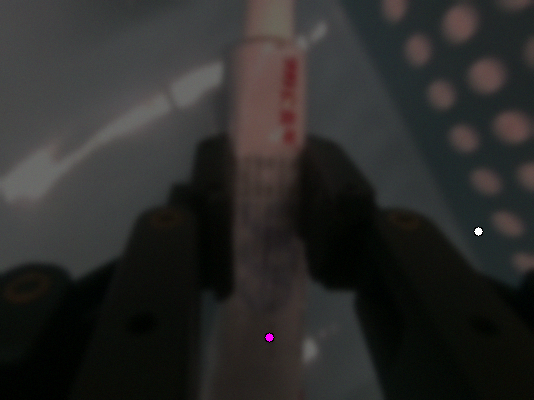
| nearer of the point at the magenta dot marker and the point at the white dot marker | point at the magenta dot marker |
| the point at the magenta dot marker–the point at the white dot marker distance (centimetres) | 8.1 |
